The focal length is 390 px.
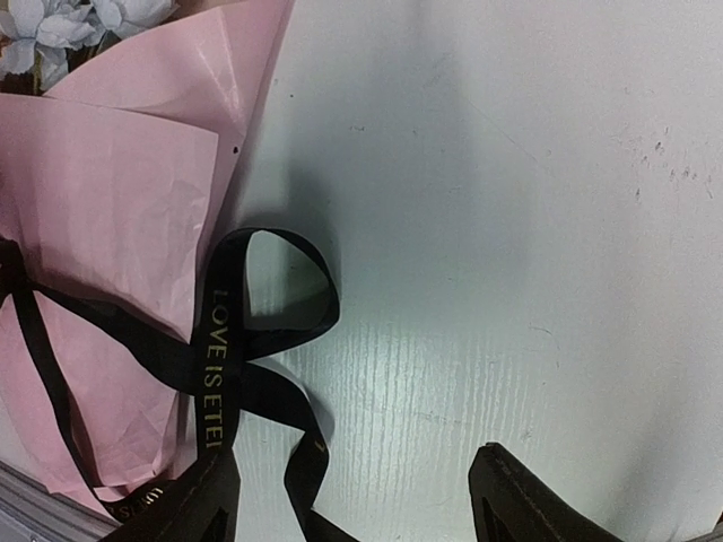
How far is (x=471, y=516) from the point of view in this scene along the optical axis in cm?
20.5

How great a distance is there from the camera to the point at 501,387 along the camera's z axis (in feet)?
0.635

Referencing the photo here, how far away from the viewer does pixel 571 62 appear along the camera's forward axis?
168mm

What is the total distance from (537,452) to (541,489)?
0.519 ft

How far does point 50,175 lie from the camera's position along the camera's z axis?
0.161 metres

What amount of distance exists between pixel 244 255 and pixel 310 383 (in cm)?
7.7

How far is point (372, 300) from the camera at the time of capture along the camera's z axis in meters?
0.196

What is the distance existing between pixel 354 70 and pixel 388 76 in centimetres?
1.8

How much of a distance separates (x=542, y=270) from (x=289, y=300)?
13.2 cm

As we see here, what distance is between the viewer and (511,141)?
17.9 centimetres

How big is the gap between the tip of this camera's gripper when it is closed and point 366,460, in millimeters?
127

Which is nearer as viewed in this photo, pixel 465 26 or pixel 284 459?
pixel 465 26

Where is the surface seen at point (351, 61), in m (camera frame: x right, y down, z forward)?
(-0.001, -0.109, 0.183)

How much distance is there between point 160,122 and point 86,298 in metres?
0.103

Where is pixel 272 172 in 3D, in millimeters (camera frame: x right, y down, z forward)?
(-42, -51, 194)

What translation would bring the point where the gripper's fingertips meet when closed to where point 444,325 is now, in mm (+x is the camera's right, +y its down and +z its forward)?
(44, -24, 99)

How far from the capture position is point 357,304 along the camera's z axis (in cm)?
19.7

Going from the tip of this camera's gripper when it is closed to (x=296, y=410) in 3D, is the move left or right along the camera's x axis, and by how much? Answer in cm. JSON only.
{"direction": "left", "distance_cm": 3.3}

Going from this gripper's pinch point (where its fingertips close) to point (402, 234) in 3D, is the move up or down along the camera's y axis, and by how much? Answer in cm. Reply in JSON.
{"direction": "up", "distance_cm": 7.0}

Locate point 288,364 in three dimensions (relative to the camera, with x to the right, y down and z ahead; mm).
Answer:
(-35, 50, 205)

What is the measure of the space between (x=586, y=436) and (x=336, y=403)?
0.153m

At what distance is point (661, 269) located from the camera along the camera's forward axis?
6.88 inches

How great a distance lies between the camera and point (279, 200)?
0.195 metres

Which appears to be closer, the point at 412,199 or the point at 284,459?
the point at 412,199
